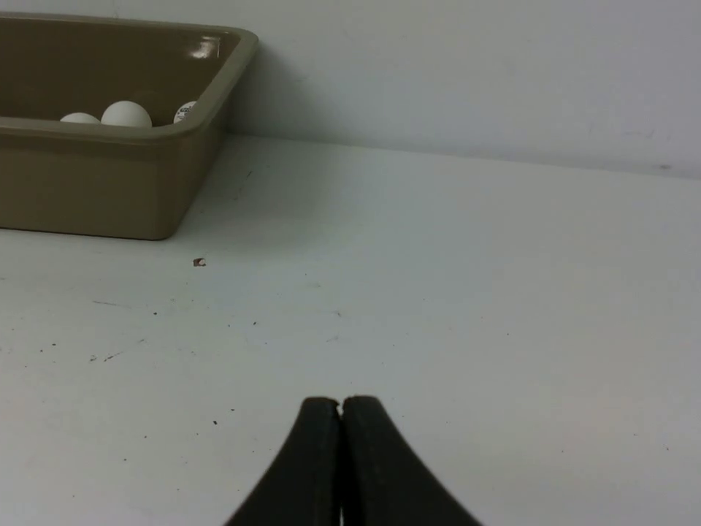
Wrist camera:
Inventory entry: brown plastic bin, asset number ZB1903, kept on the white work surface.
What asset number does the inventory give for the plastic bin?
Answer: The bin's asset number is ZB1903.
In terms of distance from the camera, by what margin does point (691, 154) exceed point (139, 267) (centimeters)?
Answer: Estimated 14.8 centimetres.
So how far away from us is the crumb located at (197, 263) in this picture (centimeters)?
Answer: Roughly 42.8 centimetres from the viewpoint.
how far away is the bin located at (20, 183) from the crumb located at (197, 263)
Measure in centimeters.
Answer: Looks like 12.0 centimetres.
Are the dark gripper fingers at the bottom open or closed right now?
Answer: Closed, tips together
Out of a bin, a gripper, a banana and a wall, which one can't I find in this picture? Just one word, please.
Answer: Banana
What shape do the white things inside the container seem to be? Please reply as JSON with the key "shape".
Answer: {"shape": "round"}
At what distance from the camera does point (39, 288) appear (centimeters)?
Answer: Depth: 39.8 centimetres.
